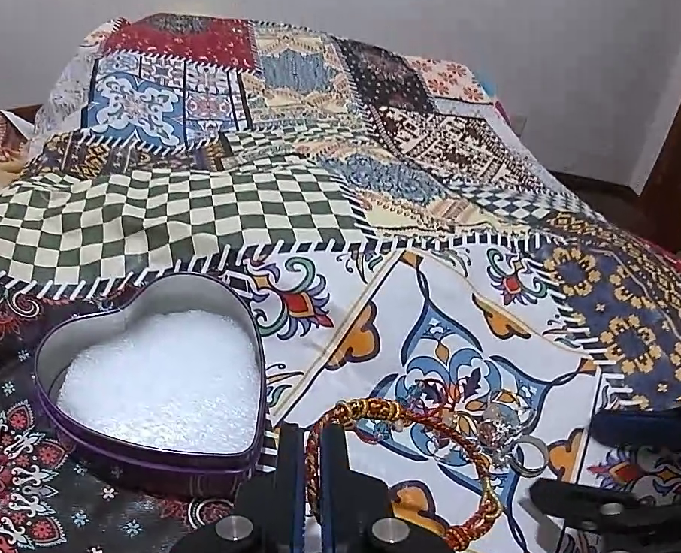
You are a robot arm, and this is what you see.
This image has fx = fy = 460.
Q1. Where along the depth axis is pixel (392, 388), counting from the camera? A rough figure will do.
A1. 9 inches

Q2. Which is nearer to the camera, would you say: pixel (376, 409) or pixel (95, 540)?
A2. pixel (95, 540)

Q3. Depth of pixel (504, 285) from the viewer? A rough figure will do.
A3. 11 inches

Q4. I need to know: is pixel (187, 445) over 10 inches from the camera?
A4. no

